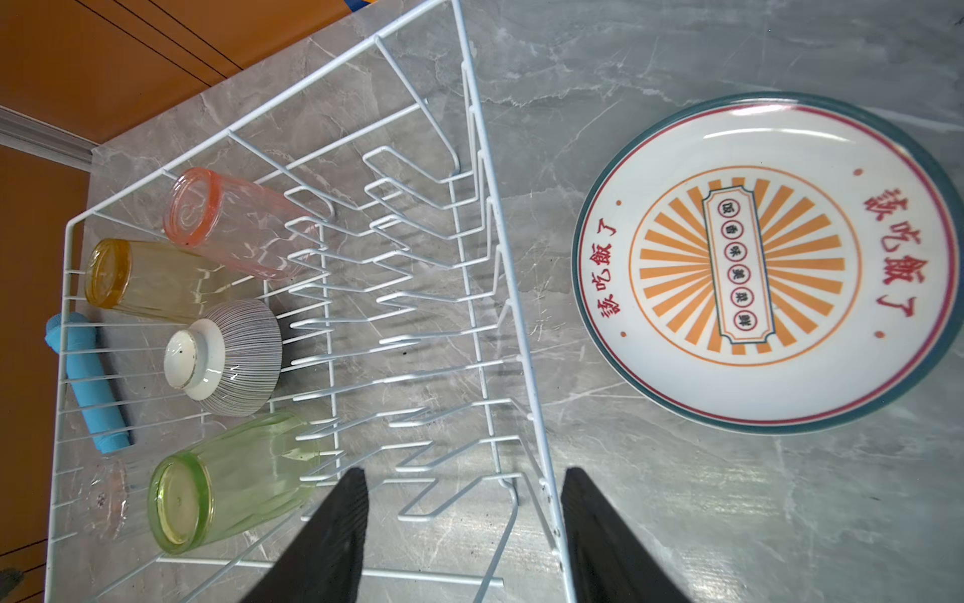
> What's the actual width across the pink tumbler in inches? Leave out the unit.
2.8
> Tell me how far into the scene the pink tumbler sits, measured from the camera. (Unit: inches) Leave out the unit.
10.6
